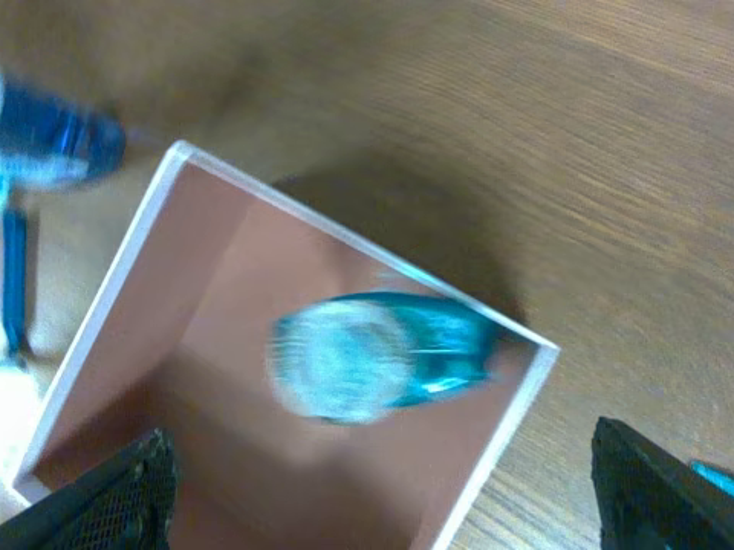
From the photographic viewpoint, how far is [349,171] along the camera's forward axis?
0.31m

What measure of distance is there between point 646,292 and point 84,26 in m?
0.42

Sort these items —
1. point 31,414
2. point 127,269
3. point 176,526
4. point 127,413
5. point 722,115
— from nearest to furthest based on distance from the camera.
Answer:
point 127,269 < point 722,115 < point 176,526 < point 127,413 < point 31,414

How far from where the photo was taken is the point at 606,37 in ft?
0.92

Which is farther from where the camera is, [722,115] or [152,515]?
[722,115]

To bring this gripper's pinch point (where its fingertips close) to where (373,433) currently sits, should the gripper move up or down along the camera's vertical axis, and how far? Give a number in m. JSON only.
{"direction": "down", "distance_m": 0.060}

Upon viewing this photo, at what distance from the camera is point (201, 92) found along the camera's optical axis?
339 mm

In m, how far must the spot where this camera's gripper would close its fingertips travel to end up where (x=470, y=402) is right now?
0.20

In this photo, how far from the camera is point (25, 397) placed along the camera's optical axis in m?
0.36

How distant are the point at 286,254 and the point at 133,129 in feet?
0.49

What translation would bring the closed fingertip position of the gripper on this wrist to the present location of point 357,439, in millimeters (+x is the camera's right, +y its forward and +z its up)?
(-5, 204, -64)

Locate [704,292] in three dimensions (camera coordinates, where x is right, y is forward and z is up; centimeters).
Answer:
(17.9, 26.2, -0.9)

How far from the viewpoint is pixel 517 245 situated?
0.936 feet

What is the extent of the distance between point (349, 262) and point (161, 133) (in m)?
0.17

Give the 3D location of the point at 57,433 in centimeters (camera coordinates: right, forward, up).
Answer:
(-16.1, 25.6, -8.2)

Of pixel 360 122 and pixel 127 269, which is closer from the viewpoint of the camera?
pixel 127 269

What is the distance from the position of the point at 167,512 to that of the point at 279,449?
22.6 centimetres

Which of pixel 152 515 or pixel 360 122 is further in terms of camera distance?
pixel 360 122

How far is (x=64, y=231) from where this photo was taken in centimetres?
35.7

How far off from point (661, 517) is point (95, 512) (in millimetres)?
81

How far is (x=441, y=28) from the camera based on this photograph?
0.30 meters

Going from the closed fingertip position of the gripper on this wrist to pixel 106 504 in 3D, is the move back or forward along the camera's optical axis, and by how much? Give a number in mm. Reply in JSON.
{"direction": "back", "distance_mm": 23}

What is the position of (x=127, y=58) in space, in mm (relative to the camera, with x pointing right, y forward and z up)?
(-173, 354, 156)

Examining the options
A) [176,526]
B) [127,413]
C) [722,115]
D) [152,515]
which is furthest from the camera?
[127,413]

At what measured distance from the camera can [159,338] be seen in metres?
0.30

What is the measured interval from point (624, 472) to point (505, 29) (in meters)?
0.28

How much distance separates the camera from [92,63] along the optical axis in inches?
14.21
